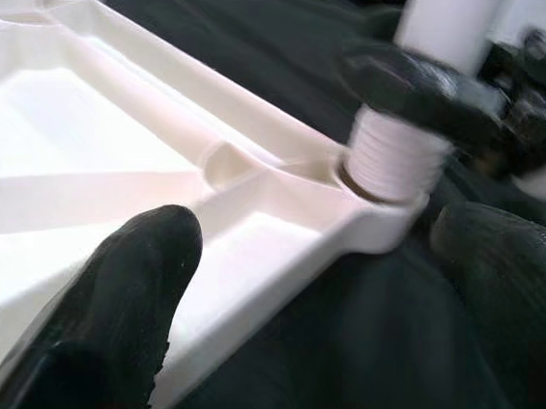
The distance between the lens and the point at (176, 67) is 30 cm.
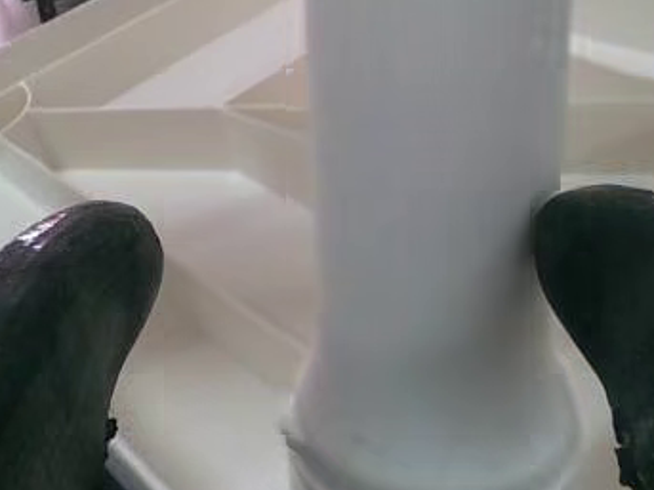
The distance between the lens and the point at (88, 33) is 32 cm.
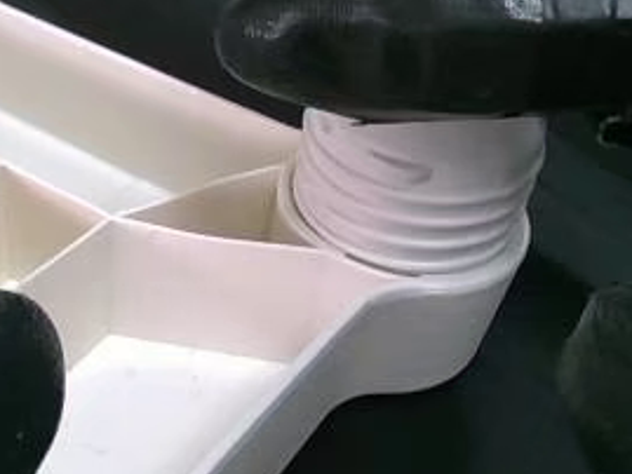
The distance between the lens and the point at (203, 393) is 20 cm.
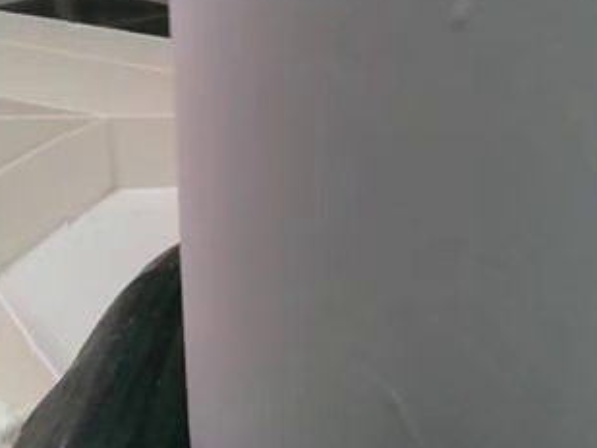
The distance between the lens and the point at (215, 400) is 6 cm.
